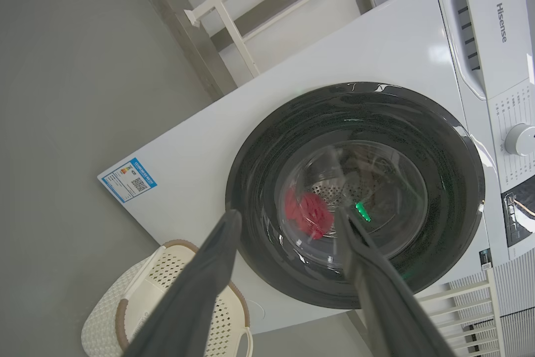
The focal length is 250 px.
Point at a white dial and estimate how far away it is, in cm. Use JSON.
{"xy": [520, 140], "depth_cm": 37.9}
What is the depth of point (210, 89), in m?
0.955
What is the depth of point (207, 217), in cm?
50.5
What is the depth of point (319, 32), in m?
0.992
